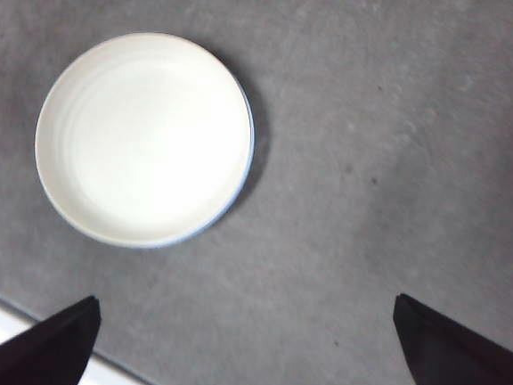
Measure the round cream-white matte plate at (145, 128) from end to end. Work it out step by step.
True size ≈ 20.8 cm
Edges: (36, 139), (253, 139)
Size in the image = 253 - 36 = 217 px
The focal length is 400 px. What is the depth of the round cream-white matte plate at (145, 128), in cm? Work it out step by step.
Distance from the camera = focal length * true size / size in the image = 400 * 20.8 / 217 = 38.3 cm
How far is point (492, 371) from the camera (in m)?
0.08
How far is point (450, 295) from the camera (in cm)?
33.9
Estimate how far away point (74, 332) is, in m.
0.11
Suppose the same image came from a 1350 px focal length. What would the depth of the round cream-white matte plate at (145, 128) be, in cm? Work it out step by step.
Distance from the camera = focal length * true size / size in the image = 1350 * 20.8 / 217 = 129.4 cm
